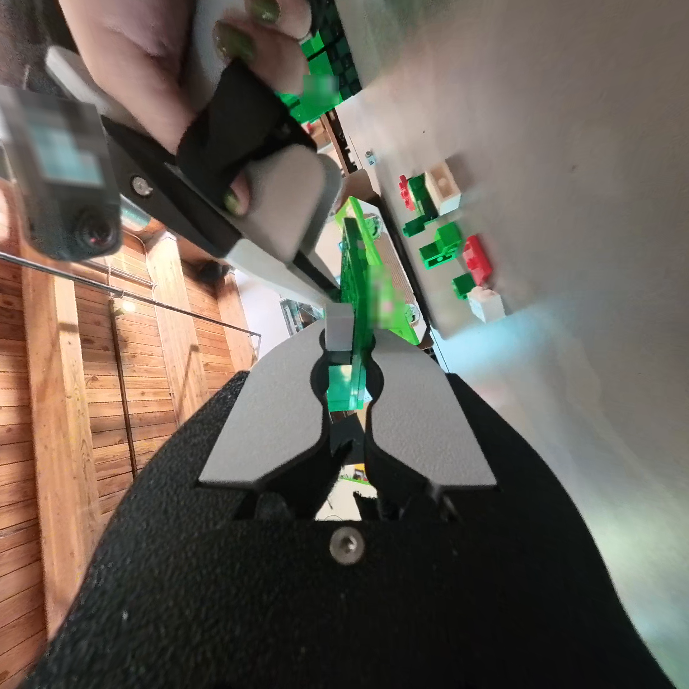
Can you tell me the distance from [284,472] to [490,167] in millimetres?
97

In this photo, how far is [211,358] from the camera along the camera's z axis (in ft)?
13.645

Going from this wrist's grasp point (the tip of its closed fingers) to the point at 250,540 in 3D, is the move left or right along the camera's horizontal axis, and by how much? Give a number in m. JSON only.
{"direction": "left", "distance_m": 0.017}

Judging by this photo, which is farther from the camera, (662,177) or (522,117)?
(522,117)

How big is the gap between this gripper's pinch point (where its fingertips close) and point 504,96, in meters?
0.099

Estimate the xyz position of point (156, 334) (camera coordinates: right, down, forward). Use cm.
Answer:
(-224.2, -11.8, 344.4)

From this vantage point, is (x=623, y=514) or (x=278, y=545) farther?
(x=623, y=514)

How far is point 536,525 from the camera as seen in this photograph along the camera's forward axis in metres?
0.056

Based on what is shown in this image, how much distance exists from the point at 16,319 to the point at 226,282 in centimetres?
280.0

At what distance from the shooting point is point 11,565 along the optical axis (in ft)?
5.747

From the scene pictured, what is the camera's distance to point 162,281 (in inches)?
141.93

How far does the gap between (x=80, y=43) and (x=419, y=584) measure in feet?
0.599

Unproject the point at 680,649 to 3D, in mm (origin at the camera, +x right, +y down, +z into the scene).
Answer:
(97, 88, 83)

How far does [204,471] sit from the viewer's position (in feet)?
0.213

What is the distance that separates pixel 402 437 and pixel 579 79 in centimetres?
7.3

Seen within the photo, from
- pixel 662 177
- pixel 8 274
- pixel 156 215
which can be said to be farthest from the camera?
pixel 8 274

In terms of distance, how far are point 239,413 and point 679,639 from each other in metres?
0.138

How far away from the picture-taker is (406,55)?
0.110 meters

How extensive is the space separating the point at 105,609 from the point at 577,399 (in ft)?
0.378

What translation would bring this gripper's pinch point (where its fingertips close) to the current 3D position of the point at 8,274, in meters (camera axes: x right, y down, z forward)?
(-2.674, -0.549, 2.158)

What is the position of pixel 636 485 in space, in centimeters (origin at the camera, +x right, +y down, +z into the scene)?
(7.3, 3.5, 7.2)

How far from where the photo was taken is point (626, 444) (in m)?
0.069

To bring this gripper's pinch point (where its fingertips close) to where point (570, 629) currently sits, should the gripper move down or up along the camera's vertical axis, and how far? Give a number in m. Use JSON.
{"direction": "down", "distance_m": 0.050}

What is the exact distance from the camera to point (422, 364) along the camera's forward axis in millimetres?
99

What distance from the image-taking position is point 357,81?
229 mm

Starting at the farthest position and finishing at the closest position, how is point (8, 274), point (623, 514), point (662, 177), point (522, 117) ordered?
point (8, 274), point (623, 514), point (522, 117), point (662, 177)

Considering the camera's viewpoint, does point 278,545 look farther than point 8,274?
No
